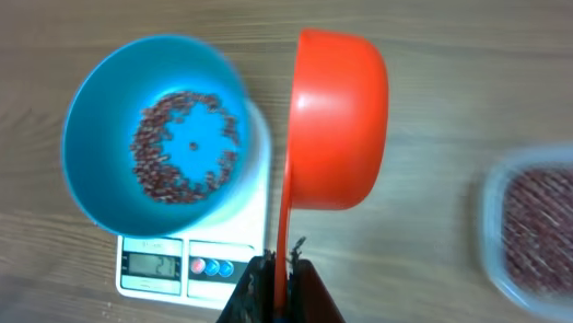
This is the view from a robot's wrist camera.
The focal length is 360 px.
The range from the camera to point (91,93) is 0.31 meters.
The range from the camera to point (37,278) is 0.41 meters.
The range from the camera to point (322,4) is 0.38 meters.
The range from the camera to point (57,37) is 0.45 meters.
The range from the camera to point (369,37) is 0.36 meters.
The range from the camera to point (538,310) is 0.24 meters.
